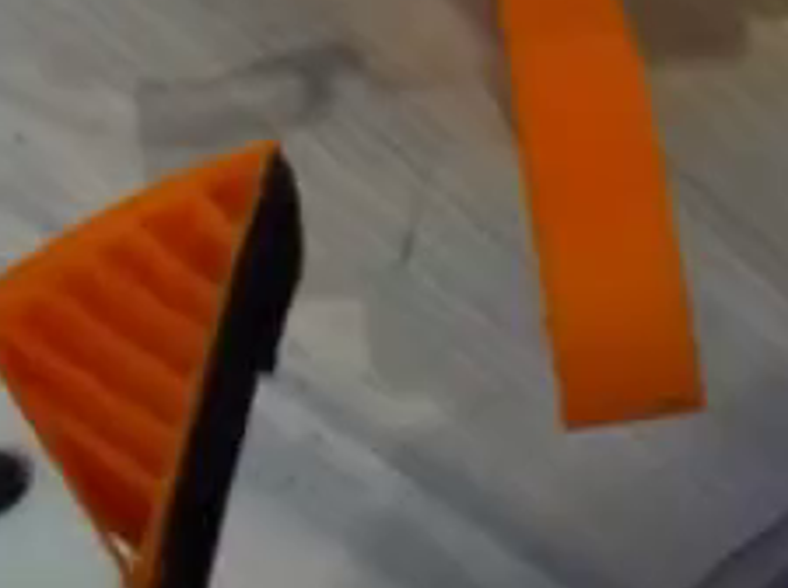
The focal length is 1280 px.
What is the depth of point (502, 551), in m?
0.29
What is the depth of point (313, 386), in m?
0.27
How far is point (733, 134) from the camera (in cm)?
25.8
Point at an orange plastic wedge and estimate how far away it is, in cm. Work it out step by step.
Position in the image: (611, 267)
Endpoints: (530, 197), (662, 176)
Size in the image = sqrt((662 - 530)^2 + (197 - 176)^2) = 134 px
Real size ≈ 1.8 cm
Distance = focal length * real size / size in the image = 1280 * 1.8 / 134 = 17.2 cm
